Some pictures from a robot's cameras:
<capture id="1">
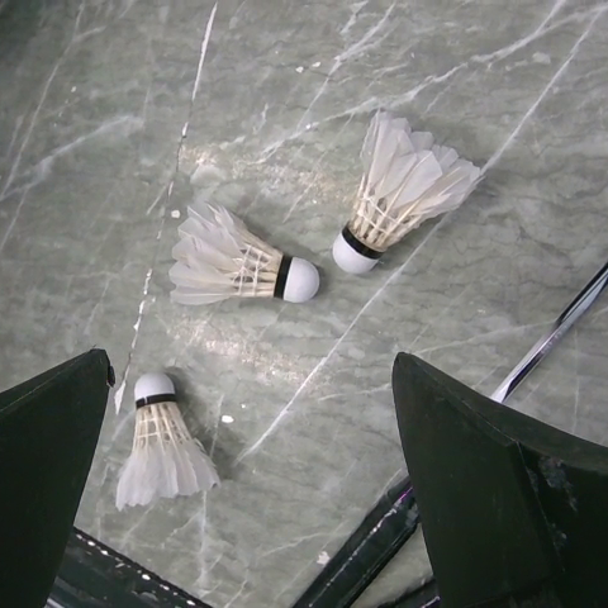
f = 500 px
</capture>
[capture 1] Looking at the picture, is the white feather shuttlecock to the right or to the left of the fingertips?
left
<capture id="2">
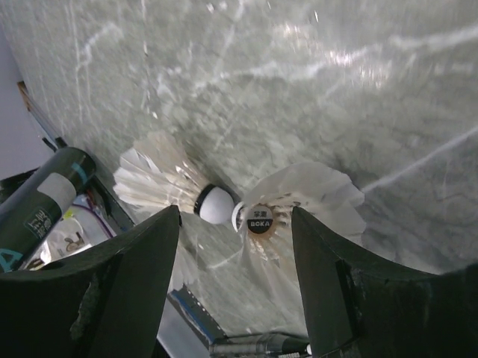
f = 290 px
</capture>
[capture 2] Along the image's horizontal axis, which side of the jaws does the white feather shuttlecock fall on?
right
